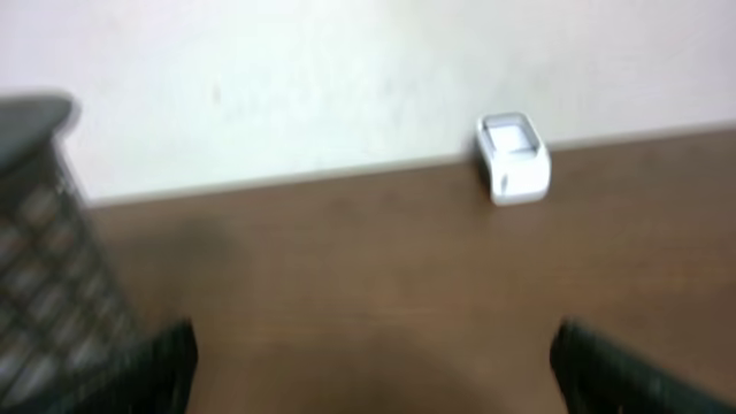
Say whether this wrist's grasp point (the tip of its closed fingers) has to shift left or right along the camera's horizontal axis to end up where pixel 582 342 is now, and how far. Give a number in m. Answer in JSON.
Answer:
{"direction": "right", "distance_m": 0.047}

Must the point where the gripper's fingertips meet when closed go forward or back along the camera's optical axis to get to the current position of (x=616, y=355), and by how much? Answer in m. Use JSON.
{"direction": "back", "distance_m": 0.023}

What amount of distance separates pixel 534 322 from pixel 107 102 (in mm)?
676

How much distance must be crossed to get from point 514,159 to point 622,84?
0.924 feet

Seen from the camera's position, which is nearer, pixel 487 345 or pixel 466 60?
pixel 487 345

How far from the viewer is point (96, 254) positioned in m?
0.28

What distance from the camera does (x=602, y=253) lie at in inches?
18.22

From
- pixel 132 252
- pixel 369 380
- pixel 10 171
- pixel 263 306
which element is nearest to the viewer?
pixel 10 171

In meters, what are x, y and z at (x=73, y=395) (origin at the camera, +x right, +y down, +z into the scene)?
(-0.048, 0.030, 0.060)

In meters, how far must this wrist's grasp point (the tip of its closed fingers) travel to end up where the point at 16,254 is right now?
0.22

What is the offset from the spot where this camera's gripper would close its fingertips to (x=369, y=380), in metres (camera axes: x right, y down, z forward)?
(0.001, 0.132, 0.262)

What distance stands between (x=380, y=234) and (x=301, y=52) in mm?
299

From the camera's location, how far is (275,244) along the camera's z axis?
53.3cm

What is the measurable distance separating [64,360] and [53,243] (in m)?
0.07

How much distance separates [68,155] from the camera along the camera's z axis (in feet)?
2.03

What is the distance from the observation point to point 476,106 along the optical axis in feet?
2.08

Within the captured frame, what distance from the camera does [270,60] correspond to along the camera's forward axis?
567mm

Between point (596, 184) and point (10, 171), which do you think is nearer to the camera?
point (10, 171)

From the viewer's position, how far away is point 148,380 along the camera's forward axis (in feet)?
0.26

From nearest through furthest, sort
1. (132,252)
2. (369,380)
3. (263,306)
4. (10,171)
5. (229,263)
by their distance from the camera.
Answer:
(10,171) < (369,380) < (263,306) < (229,263) < (132,252)

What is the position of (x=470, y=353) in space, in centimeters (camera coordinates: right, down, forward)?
(10.0, 14.5, 37.0)

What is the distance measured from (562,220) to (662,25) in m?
0.37

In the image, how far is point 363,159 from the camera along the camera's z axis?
671 millimetres

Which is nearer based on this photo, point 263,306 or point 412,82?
point 263,306

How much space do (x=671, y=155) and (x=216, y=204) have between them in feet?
2.56

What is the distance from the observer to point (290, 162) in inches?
26.13

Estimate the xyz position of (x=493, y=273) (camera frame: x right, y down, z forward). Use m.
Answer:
(0.150, 0.079, 0.452)
